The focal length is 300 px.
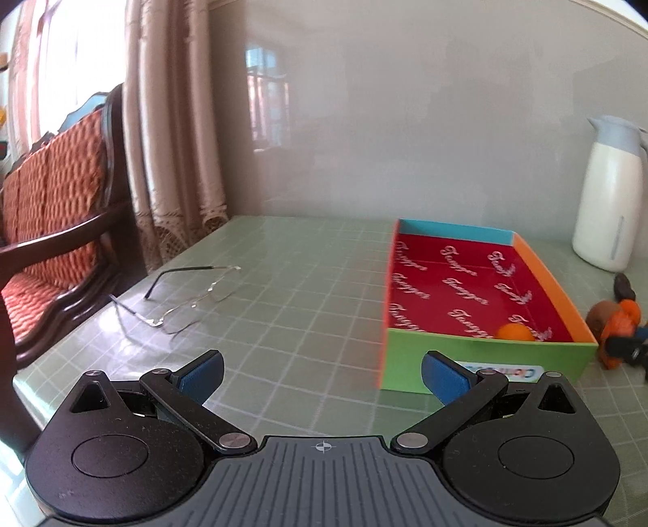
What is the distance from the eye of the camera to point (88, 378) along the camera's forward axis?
0.244ft

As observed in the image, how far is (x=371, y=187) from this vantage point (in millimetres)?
571

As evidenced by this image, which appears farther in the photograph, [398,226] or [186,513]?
[398,226]

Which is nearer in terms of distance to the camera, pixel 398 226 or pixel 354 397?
pixel 354 397

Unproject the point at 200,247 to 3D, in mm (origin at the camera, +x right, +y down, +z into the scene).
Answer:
(-209, -55, 479)

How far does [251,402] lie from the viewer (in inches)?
8.15

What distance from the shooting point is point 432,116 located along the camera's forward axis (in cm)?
47.2

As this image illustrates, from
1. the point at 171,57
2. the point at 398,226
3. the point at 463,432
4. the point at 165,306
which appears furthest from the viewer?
the point at 171,57

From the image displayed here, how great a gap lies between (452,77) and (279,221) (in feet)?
1.435

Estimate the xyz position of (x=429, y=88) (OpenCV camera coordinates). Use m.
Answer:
(0.191, -0.349, 0.448)

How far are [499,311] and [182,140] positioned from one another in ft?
2.157

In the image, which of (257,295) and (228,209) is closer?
(257,295)

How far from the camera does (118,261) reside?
621 millimetres

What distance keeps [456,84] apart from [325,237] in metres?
0.377

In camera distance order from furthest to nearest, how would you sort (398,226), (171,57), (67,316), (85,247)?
(85,247), (67,316), (171,57), (398,226)

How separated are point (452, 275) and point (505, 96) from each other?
0.370 metres

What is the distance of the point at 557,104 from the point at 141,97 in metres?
0.806

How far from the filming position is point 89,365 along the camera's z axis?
0.227 m

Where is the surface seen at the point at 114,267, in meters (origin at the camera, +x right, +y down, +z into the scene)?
(-0.527, -0.034, 0.629)

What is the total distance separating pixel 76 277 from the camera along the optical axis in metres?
0.674

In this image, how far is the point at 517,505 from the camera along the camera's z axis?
0.035 meters

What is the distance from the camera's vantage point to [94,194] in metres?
0.578

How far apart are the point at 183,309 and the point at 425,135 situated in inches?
19.31
